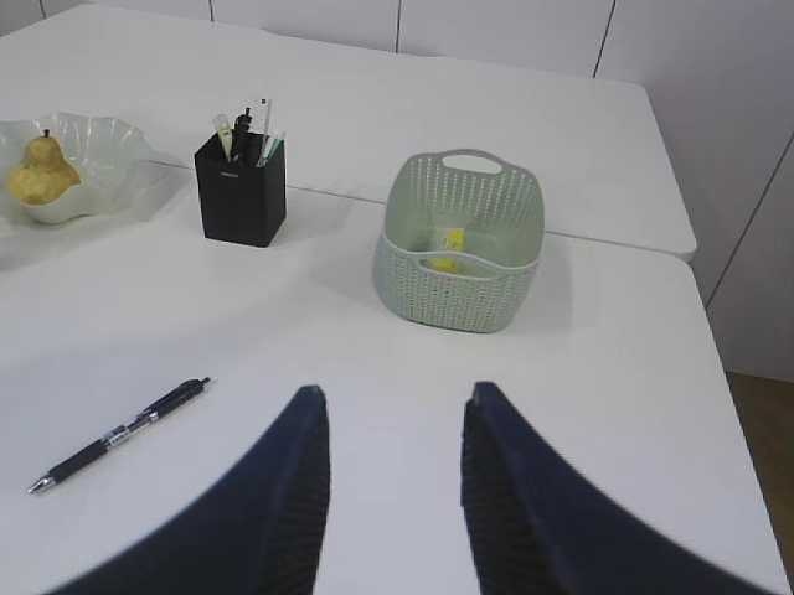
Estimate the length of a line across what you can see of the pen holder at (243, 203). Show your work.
Physical size ≈ 9.3 cm
Edges: (199, 190), (284, 190)
Size in the image = 284 − 199 = 85 px
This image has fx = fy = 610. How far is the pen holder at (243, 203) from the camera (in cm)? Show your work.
Depth = focal length × physical size / size in the image = 610 × 9.3 / 85 = 66.7 cm
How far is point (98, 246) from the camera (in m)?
0.665
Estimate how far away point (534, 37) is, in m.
1.171
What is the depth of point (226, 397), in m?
0.513
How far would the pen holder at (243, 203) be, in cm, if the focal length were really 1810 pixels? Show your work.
Depth = focal length × physical size / size in the image = 1810 × 9.3 / 85 = 198.0 cm
